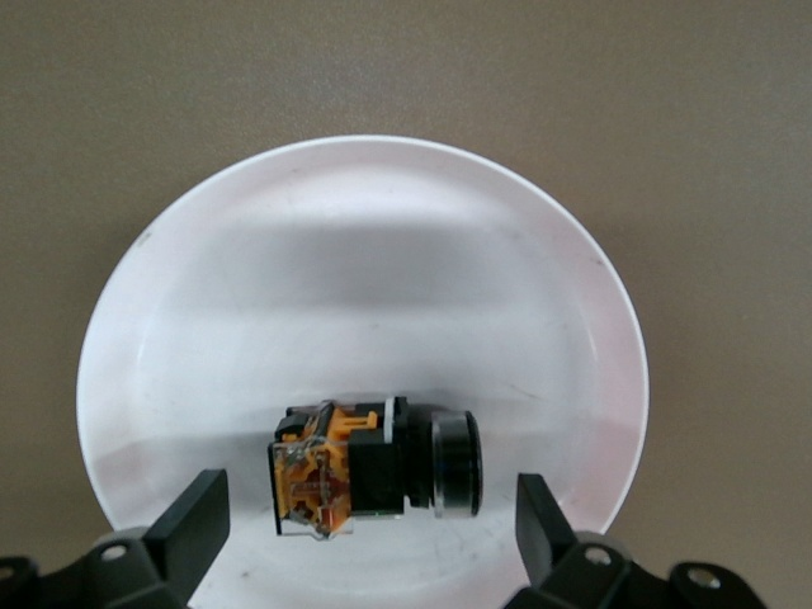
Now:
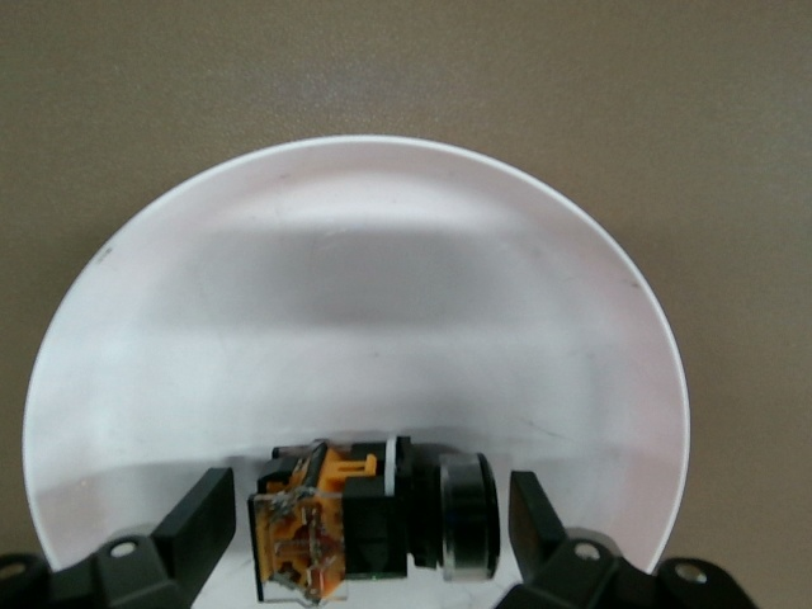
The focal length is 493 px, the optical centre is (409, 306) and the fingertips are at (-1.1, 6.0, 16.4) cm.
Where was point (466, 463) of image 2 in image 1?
[455, 419]
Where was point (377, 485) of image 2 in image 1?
[377, 435]
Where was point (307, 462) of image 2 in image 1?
[317, 418]
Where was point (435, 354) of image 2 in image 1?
[428, 325]
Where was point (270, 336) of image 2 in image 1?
[284, 310]
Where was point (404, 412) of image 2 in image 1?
[400, 376]
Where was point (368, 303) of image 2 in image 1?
[369, 281]
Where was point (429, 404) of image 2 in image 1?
[423, 368]
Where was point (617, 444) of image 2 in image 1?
[586, 405]
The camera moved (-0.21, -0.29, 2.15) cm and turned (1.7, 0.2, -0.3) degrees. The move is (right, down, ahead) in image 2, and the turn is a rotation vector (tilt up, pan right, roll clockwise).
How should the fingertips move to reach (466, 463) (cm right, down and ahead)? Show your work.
In image 1: (455, 419)
Lens distortion: small
Corrected for the turn = (455, 419) rotated by (-1.7, -0.2, 0.3) degrees = (453, 435)
Parallax in y = 435 − 463 = -28 px
Pixels from centre = 435 − 306 = 129 px
Depth = (focal length × move down − pixels from centre × move ahead) ÷ parallax = (493 × (-0.29) − 129 × 2.15) ÷ (-28) = (-142.97 − 277.35) ÷ (-28) = -420.32 ÷ (-28) = 15.0 cm
Right of the camera = (x − centre x) × depth ÷ focal length = (466 − 409) × 15.0 ÷ 493 = 1.7 cm
Down from the camera = (y − centre y) × depth ÷ focal length = (463 − 306) × 15.0 ÷ 493 = 4.8 cm
Offset = (right, down, depth) − fingertips = (1.7, 4.8, 15.0) − (-1.1, 6.0, 16.4) = (2.8, -1.2, -1.4) cm
Would the fingertips close on that exact spot? maybe
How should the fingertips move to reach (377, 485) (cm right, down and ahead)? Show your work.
In image 1: (377, 435)
Lens distortion: small
Corrected for the turn = (377, 435) rotated by (-1.7, -0.2, 0.3) degrees = (374, 451)
Parallax in y = 451 − 485 = -34 px
Pixels from centre = 451 − 306 = 145 px
Depth = (focal length × move down − pixels from centre × move ahead) ÷ parallax = (493 × (-0.29) − 145 × 2.15) ÷ (-34) = (-142.97 − 311.75) ÷ (-34) = -454.72 ÷ (-34) = 13.4 cm
Right of the camera = (x − centre x) × depth ÷ focal length = (377 − 409) × 13.4 ÷ 493 = -0.9 cm
Down from the camera = (y − centre y) × depth ÷ focal length = (485 − 306) × 13.4 ÷ 493 = 4.9 cm
Offset = (right, down, depth) − fingertips = (-0.9, 4.9, 13.4) − (-1.1, 6.0, 16.4) = (0.2, -1.1, -3.0) cm
Would the fingertips close on that exact spot? maybe
